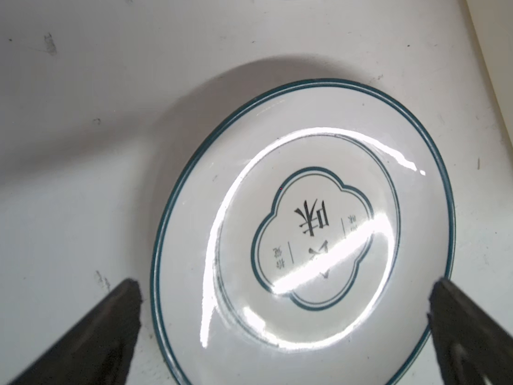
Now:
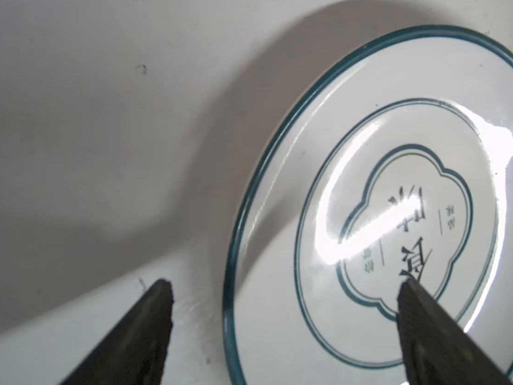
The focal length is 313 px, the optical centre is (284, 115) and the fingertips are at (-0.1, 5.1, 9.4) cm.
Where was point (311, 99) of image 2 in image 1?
[216, 136]
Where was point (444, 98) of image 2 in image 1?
[338, 130]
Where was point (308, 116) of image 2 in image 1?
[216, 149]
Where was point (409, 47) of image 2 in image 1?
[297, 95]
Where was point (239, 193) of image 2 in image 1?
[160, 208]
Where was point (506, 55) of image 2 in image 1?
[381, 96]
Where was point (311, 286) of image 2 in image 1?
[231, 280]
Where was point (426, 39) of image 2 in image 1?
[310, 88]
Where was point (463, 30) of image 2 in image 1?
[339, 80]
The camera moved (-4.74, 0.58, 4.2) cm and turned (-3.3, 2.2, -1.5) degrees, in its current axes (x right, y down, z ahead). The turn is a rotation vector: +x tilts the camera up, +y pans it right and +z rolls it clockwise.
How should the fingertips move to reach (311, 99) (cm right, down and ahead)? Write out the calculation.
In image 1: (216, 136)
Lens distortion: small
Corrected for the turn = (216, 136) rotated by (3.3, -2.2, 1.5) degrees = (203, 116)
Disparity in x = 203 − 311 = -108 px
Pixels from centre = 203 − 284 = -81 px
Depth = (focal length × move right − pixels from centre × move ahead) ÷ disparity = (313 × (-4.74) − (-81) × 4.2) ÷ (-108) = (-1483.62 − (-340.2)) ÷ (-108) = -1143.42 ÷ (-108) = 10.6 cm
Right of the camera = (x − centre x) × depth ÷ focal length = (311 − 284) × 10.6 ÷ 313 = 0.9 cm
Down from the camera = (y − centre y) × depth ÷ focal length = (99 − 115) × 10.6 ÷ 313 = -0.5 cm
Offset = (right, down, depth) − fingertips = (0.9, -0.5, 10.6) − (-0.1, 5.1, 9.4) = (1.0, -5.6, 1.2) cm
Between the fingers? no
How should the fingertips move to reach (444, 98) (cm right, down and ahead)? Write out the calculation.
In image 1: (338, 130)
Lens distortion: small
Corrected for the turn = (338, 130) rotated by (3.3, -2.2, 1.5) degrees = (325, 113)
Disparity in x = 325 − 444 = -119 px
Pixels from centre = 325 − 284 = 41 px
Depth = (focal length × move right − pixels from centre × move ahead) ÷ disparity = (313 × (-4.74) − 41 × 4.2) ÷ (-119) = (-1483.62 − 172.2) ÷ (-119) = -1655.82 ÷ (-119) = 13.9 cm
Right of the camera = (x − centre x) × depth ÷ focal length = (444 − 284) × 13.9 ÷ 313 = 7.1 cm
Down from the camera = (y − centre y) × depth ÷ focal length = (98 − 115) × 13.9 ÷ 313 = -0.8 cm
Offset = (right, down, depth) − fingertips = (7.1, -0.8, 13.9) − (-0.1, 5.1, 9.4) = (7.2, -5.9, 4.5) cm
Between the fingers? no
